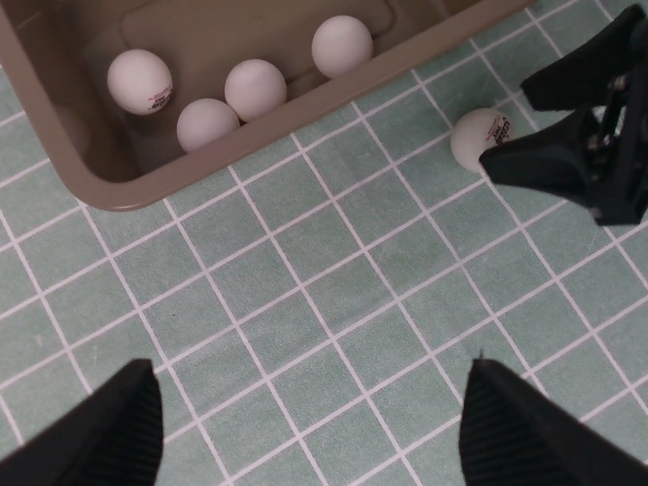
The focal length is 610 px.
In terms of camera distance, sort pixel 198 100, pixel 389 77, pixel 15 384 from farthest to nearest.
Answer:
pixel 198 100, pixel 15 384, pixel 389 77

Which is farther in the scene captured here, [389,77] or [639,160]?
[389,77]

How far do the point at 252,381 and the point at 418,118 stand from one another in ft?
0.69

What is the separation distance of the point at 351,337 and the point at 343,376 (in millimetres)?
25

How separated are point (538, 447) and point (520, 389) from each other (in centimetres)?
1.5

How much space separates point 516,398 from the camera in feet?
0.32

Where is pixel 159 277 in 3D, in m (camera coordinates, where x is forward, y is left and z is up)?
(0.387, 0.105, -0.022)

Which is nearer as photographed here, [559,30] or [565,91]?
[565,91]

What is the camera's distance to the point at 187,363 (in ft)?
1.23

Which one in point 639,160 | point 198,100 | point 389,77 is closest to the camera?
point 639,160

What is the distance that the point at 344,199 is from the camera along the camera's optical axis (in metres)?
0.41

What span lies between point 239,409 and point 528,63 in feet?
1.01

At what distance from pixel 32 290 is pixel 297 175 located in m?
0.19

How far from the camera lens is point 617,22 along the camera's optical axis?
1.081ft

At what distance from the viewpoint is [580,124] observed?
317 mm

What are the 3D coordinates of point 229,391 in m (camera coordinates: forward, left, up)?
(0.371, 0.058, -0.091)

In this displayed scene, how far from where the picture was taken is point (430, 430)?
0.37m

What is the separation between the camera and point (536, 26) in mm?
446

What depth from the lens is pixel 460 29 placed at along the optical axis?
1.095ft

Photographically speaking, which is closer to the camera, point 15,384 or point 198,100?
point 15,384

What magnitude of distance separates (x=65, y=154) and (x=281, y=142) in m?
0.15

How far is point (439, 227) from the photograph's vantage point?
0.40 metres

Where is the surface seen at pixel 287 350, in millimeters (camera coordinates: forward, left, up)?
(379, 23, -67)
